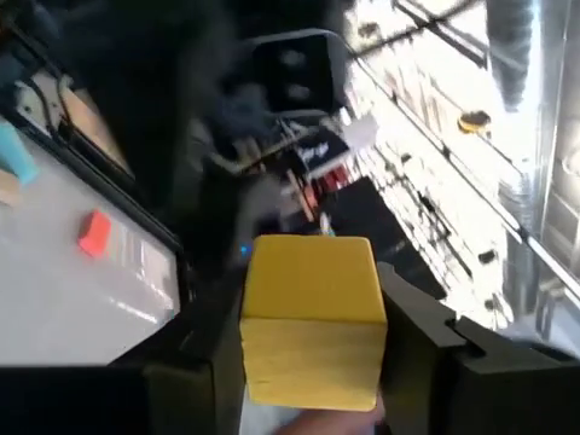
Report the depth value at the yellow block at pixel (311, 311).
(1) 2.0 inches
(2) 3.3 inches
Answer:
2
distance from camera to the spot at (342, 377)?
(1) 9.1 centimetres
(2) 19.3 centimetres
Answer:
1
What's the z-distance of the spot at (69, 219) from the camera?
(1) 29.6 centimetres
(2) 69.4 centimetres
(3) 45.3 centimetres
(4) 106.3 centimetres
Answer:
3
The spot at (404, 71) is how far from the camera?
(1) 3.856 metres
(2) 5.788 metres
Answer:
1
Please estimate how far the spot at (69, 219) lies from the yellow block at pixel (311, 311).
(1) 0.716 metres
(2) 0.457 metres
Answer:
2
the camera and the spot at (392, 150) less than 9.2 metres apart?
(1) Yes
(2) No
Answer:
1
